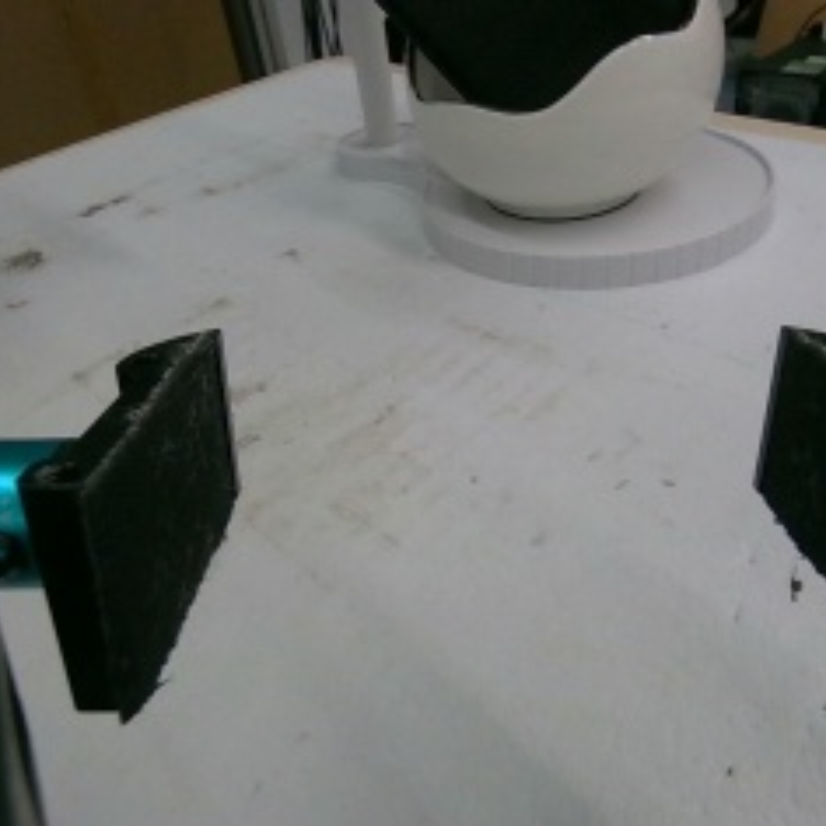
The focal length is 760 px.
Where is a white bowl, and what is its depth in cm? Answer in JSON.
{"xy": [558, 162], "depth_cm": 30.0}
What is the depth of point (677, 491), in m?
0.22
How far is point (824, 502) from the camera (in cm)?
9.7
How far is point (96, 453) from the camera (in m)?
0.08
